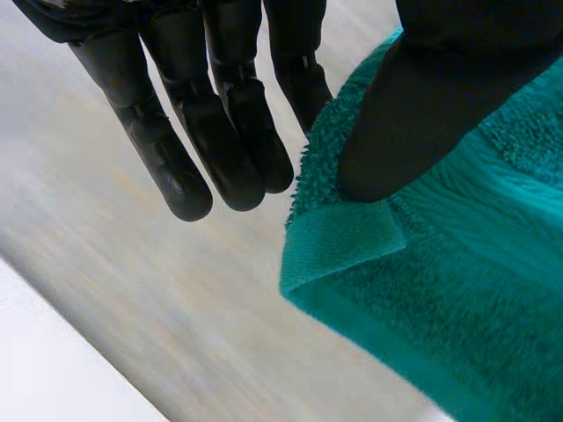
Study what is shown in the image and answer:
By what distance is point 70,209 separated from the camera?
0.557 m

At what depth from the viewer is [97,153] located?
0.561 metres

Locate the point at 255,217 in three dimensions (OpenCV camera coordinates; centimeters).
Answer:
(-4.3, 0.6, 55.2)

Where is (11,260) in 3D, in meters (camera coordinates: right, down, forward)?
(-0.437, 0.076, 0.552)

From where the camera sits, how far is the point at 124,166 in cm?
56.0

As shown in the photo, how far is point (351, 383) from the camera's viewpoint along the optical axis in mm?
537

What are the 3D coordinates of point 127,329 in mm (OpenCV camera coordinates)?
(-245, 184, 546)

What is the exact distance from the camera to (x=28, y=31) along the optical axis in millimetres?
573

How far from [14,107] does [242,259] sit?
0.454 m

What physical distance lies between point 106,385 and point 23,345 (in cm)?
14.4

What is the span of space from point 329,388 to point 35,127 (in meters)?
0.635

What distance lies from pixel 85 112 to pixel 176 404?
19.45 inches

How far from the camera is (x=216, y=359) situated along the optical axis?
1.777 ft

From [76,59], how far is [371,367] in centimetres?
69.5

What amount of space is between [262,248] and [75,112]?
383 mm

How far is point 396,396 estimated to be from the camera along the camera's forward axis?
0.535 meters

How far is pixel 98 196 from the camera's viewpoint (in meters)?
0.557

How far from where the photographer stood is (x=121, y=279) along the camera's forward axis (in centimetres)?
55.0
